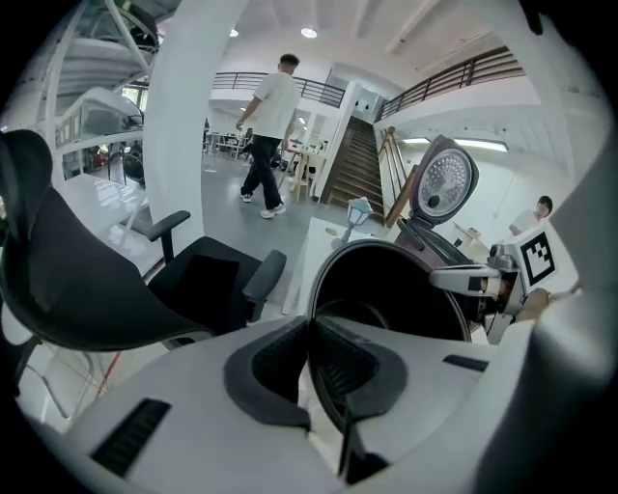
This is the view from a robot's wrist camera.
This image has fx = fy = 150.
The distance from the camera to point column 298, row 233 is 5.6 ft.
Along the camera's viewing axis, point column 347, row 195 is 9.1 ft out.
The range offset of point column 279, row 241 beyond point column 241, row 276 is 2.7 ft.
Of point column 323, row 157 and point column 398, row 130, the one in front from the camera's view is point column 323, row 157.
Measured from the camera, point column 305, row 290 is 1.1 ft away.
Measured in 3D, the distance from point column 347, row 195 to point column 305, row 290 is 9.1 ft.
